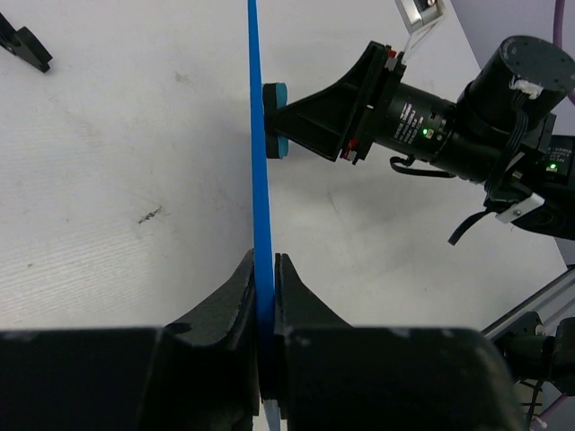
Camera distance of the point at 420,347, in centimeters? 3.3 centimeters
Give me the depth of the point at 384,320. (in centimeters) 45.2 centimeters
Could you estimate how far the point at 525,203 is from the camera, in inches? 10.8 inches
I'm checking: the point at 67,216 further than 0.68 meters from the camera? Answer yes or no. no
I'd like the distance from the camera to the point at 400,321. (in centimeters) 46.2 centimeters
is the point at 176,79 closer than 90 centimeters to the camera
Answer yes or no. yes
